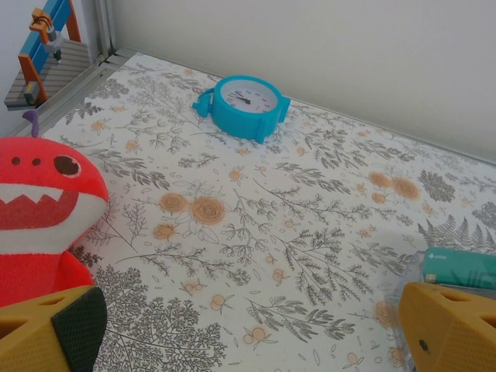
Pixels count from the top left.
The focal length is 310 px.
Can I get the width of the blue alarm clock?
Approx. 4.2 inches.
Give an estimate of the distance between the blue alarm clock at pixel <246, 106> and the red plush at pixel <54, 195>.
Approx. 11.4 inches.
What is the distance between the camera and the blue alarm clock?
Approx. 17.7 inches.
